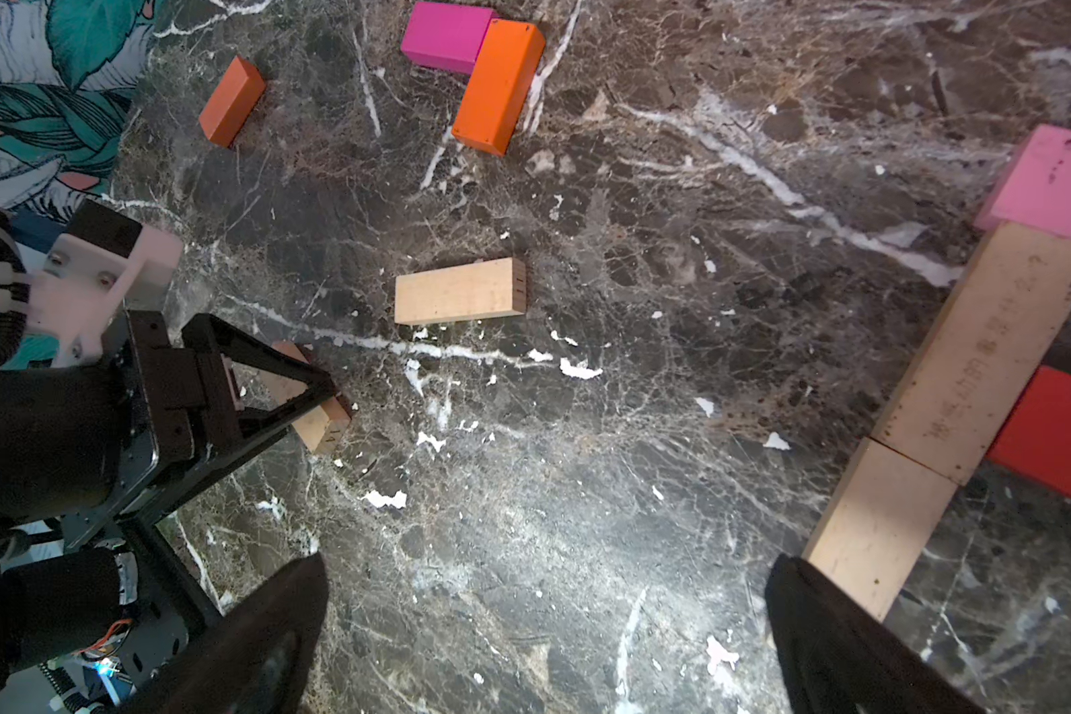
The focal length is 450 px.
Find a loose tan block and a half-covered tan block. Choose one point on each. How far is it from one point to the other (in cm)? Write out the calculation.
Loose tan block: pixel (460, 292), depth ≈ 23.2 cm
Half-covered tan block: pixel (323, 432), depth ≈ 26.5 cm
Offset in the image plane ≈ 11.4 cm
Depth offset = 26.5 - 23.2 = 3.3 cm
Straight-line distance = √(offset in the image plane² + depth offset²) = √(11.4² + 3.3²) = 11.9 cm
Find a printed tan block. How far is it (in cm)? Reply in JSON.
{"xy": [987, 354], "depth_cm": 13.9}
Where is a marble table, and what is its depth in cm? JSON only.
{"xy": [600, 536], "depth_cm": 20.1}
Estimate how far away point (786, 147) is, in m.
0.184
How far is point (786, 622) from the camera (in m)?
0.088
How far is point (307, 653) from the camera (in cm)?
8.8
